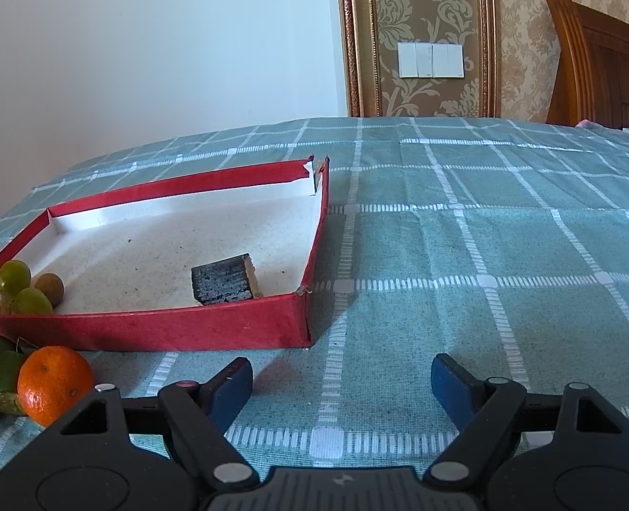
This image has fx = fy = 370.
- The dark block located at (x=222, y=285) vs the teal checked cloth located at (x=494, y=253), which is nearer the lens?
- the dark block
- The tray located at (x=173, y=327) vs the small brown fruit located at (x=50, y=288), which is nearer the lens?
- the tray
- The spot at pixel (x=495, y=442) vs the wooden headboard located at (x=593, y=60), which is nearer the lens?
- the spot at pixel (x=495, y=442)
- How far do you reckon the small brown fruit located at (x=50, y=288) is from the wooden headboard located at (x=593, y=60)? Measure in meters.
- about 1.27 meters
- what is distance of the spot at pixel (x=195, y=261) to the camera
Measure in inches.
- about 10 inches
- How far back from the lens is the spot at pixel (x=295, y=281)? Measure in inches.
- about 9 inches
